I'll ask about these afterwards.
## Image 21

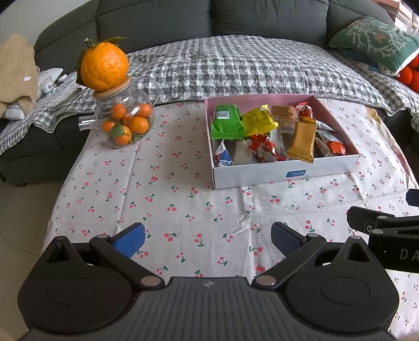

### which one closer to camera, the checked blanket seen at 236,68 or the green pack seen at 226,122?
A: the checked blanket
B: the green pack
B

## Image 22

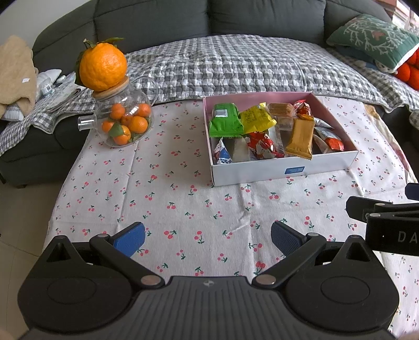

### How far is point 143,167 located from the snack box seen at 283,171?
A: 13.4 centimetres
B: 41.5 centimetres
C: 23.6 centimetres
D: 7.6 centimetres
C

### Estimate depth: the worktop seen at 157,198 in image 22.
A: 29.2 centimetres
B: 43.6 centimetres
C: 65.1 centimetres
A

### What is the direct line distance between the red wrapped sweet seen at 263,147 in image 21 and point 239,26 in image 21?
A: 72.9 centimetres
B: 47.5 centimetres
A

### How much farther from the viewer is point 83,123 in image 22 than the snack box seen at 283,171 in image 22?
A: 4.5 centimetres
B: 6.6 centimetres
A

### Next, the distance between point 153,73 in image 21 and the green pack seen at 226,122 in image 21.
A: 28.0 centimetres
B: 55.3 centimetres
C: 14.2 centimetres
A

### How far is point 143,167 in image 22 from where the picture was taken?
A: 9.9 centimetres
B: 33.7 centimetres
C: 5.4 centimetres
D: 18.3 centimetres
B

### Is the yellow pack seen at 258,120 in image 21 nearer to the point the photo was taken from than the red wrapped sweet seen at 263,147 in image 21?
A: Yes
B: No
B

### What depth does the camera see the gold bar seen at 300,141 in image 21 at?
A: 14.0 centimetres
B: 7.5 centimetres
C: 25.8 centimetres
C

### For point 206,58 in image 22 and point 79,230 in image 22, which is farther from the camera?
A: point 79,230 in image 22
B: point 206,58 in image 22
B

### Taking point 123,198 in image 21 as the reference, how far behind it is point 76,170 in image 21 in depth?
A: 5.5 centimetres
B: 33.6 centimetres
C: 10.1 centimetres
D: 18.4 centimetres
A

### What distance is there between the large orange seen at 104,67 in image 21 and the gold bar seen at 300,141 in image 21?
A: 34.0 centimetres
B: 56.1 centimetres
A

